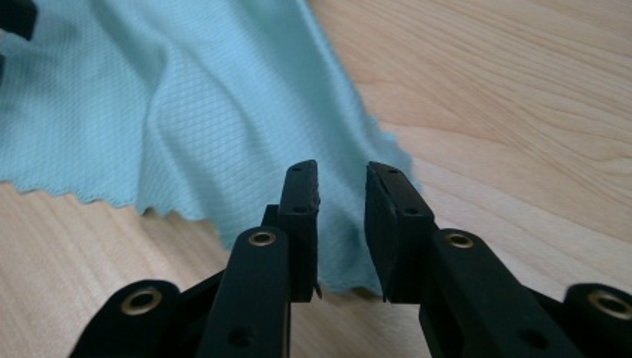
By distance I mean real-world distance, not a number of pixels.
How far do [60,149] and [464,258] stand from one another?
6.42 inches

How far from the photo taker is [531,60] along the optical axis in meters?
0.158

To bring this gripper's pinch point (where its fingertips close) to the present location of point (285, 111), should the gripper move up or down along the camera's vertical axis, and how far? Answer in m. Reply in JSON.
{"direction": "up", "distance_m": 0.036}

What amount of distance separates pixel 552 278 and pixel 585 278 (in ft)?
0.036

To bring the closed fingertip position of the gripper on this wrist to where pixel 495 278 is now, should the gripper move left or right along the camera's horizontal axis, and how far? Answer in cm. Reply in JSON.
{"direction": "right", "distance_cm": 2.4}

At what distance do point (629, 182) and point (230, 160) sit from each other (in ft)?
0.505

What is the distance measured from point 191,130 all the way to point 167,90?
21mm

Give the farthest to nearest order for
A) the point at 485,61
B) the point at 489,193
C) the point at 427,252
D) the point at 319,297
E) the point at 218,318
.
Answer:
the point at 485,61 > the point at 489,193 > the point at 319,297 > the point at 427,252 > the point at 218,318

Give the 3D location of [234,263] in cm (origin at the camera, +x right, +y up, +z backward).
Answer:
(-1.6, -1.6, -6.3)

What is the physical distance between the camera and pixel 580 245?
0.376 ft

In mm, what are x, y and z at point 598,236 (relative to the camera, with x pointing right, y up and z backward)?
(102, -21, -116)

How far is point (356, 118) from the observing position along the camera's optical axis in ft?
0.431

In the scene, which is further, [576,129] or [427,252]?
[576,129]

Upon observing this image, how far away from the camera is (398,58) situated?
0.160 meters

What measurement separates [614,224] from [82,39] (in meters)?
0.257

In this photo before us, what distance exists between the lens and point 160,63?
15.0 cm

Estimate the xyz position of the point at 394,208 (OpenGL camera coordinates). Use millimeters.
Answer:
(18, -7, -76)

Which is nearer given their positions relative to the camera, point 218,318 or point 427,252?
point 218,318

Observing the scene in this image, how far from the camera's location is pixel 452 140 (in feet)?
0.449

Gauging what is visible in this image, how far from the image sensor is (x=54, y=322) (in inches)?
4.25

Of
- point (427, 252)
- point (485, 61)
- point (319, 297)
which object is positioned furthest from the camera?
point (485, 61)

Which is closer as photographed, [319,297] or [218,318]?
[218,318]

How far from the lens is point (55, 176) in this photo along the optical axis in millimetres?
134

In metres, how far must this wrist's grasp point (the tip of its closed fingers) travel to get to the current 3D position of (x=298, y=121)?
0.042

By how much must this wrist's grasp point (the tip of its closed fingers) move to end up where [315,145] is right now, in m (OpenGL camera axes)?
(-0.009, 0.020, -0.017)

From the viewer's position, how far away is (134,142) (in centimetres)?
14.1
